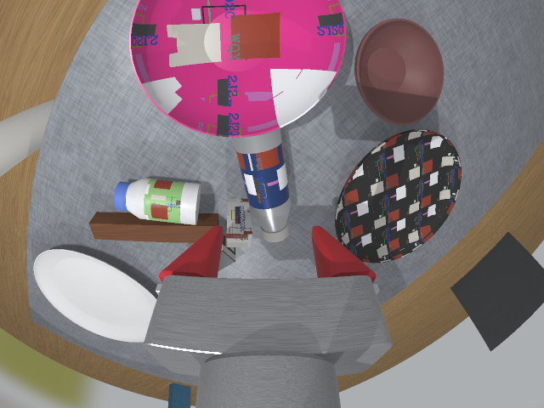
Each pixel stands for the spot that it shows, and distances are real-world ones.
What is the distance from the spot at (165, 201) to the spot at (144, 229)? 6 centimeters
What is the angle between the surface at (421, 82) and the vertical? 46°
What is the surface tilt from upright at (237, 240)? 90°
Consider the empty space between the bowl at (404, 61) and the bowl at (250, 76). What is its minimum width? 3 centimeters
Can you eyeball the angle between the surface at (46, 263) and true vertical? 64°
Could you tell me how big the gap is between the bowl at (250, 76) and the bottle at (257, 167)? 1 centimeter
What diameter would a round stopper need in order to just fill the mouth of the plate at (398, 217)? 20 centimeters
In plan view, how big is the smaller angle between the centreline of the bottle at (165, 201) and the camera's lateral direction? 12°
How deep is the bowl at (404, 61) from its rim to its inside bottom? 3 centimeters
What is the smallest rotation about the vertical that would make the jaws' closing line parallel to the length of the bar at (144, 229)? 5°
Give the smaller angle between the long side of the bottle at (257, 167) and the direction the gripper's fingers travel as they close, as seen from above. 80°
